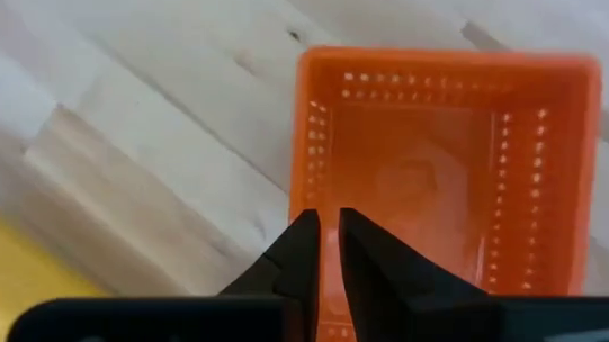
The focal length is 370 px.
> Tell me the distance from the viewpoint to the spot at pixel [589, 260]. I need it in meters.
About 0.212 m.
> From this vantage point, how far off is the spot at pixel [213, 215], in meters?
Around 0.225 m.
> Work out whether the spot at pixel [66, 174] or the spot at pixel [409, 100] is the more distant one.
The spot at pixel [66, 174], it's more distant.
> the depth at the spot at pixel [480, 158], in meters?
0.204 m or so.
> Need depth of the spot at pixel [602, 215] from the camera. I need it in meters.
Maybe 0.209 m.
